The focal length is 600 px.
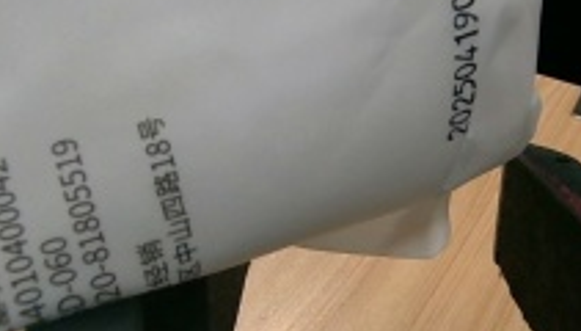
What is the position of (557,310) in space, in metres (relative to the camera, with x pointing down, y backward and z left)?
(0.019, -0.075, -0.034)

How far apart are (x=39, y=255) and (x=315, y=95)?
0.03m

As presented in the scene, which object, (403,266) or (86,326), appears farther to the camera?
(403,266)

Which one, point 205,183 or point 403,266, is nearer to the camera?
point 205,183

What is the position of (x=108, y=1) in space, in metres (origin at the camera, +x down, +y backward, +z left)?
(-0.013, -0.049, 0.015)

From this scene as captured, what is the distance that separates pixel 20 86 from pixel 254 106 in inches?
0.73

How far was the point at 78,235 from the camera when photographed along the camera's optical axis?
0.161ft

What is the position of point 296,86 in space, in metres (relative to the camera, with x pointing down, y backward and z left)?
(-0.007, -0.052, -0.001)

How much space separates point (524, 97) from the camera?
0.06m

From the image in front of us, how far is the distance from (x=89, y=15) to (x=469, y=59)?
0.114ft

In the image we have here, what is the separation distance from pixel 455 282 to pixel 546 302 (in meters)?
0.15

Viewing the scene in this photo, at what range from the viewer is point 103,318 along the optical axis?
0.05m

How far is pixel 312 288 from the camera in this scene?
0.724 ft

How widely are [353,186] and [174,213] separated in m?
0.02

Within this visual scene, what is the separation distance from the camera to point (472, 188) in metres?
0.27

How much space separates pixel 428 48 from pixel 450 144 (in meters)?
0.01

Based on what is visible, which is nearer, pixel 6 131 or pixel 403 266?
pixel 6 131

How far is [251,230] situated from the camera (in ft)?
0.18

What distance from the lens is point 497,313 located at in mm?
212

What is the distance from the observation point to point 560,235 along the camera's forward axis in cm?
7.4

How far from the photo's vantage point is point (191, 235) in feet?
0.17
